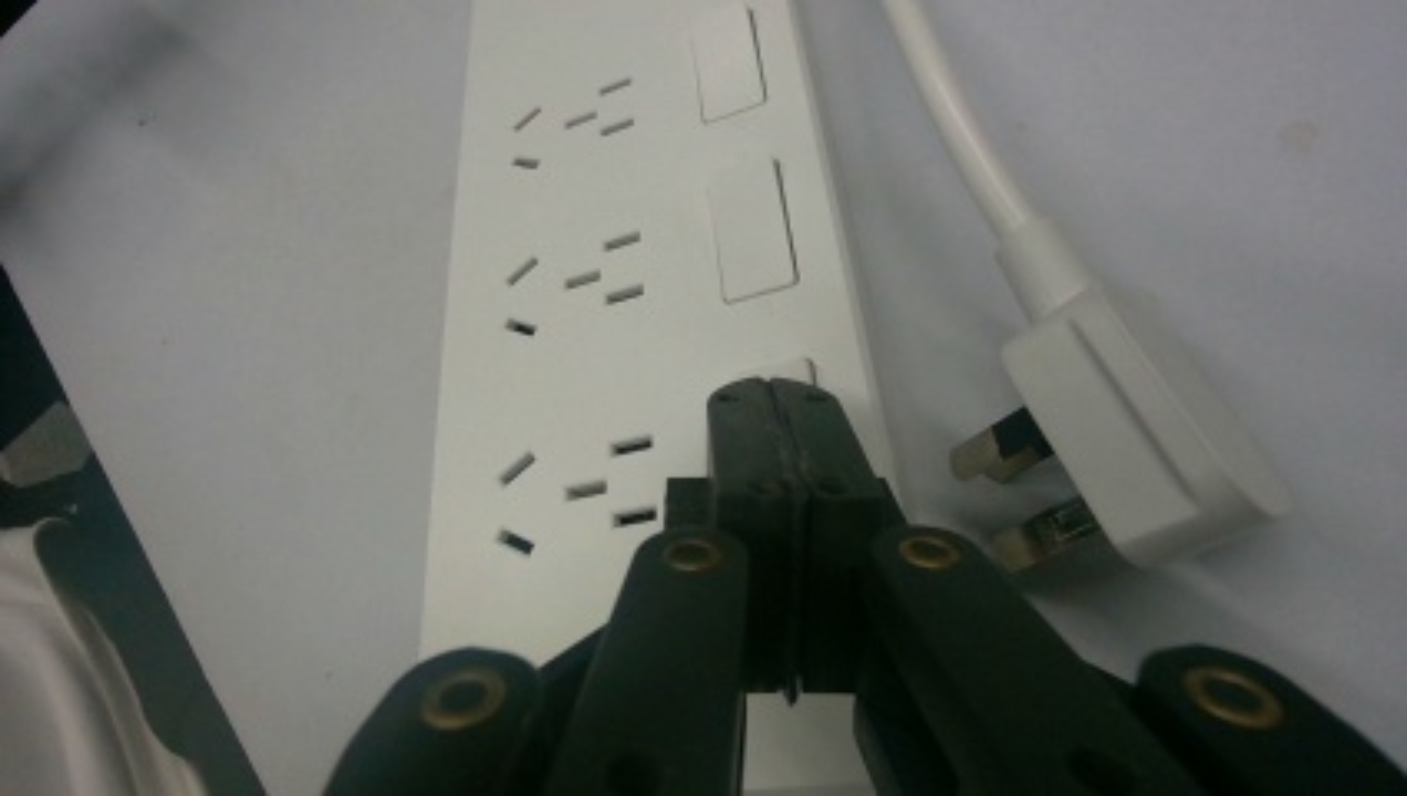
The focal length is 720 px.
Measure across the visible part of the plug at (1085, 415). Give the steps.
Actual span ≈ 3.2 cm
Opposite edges: (993, 480), (1180, 349)
Apparent span = sqrt((1180 - 993)^2 + (480 - 349)^2) = 228 px
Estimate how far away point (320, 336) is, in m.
0.205
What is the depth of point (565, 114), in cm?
16.5
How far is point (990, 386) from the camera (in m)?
0.131
